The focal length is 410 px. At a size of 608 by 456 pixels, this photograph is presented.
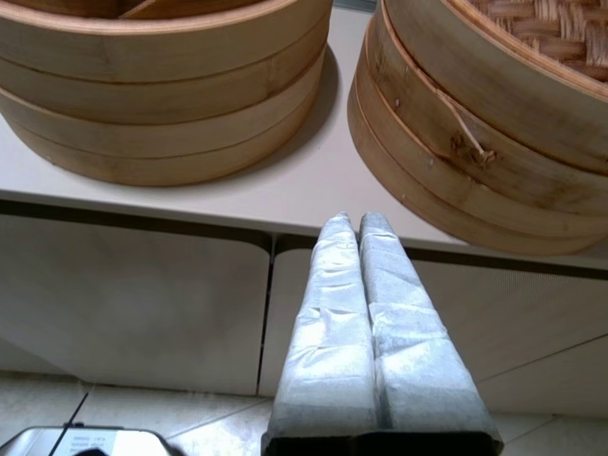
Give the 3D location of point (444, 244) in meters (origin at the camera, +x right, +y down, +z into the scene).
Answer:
(0.107, 0.012, 0.308)

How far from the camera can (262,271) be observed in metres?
0.373

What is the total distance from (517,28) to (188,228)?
259mm

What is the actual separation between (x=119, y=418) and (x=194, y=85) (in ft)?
3.174

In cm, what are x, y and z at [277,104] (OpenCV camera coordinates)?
(-1.8, -8.5, 28.5)

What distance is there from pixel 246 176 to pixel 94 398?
91.4 centimetres

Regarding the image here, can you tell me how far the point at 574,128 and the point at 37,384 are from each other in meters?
1.175

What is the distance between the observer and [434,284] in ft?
1.188

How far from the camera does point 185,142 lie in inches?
10.74

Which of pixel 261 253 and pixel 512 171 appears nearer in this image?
pixel 512 171

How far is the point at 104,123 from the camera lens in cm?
25.4

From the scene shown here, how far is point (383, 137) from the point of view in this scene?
297 millimetres

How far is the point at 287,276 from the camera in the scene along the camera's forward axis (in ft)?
1.232

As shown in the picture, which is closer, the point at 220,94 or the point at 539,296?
the point at 220,94

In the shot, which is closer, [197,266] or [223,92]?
[223,92]

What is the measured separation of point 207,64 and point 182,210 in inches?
4.43

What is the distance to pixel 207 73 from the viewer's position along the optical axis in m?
0.232

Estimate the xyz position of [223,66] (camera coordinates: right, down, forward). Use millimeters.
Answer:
(-45, -90, 232)

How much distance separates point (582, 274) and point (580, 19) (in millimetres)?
214

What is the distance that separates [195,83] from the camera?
23.5 centimetres

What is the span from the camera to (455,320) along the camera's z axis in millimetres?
442
